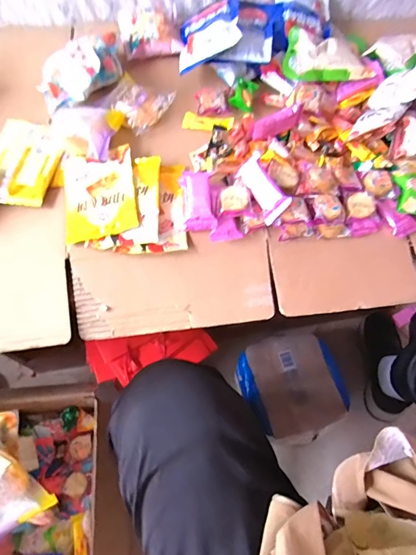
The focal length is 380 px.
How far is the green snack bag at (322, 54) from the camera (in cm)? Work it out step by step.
Endpoints: (284, 56), (373, 74)
Physical size ≈ 16.1 cm
Size in the image = sqrt((373 - 284)^2 + (74 - 56)^2) = 91 px
Distance from the camera = focal length * physical size / size in the image = 380 * 16.1 / 91 = 67.2 cm
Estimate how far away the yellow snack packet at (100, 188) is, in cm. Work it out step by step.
Endpoints: (120, 146), (119, 234)
Physical size ≈ 12.9 cm
Size in the image = sqrt((120 - 119)^2 + (234 - 146)^2) = 88 px
Distance from the camera = focal length * physical size / size in the image = 380 * 12.9 / 88 = 55.7 cm
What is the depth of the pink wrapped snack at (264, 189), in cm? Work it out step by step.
Endpoints: (243, 163), (281, 215)
Physical size ≈ 9.1 cm
Size in the image = sqrt((281 - 243)^2 + (215 - 163)^2) = 64 px
Distance from the camera = focal length * physical size / size in the image = 380 * 9.1 / 64 = 54.0 cm
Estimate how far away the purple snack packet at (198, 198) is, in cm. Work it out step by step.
Endpoints: (193, 172), (201, 231)
Physical size ≈ 8.7 cm
Size in the image = sqrt((201 - 193)^2 + (231 - 172)^2) = 60 px
Distance from the camera = focal length * physical size / size in the image = 380 * 8.7 / 60 = 55.1 cm
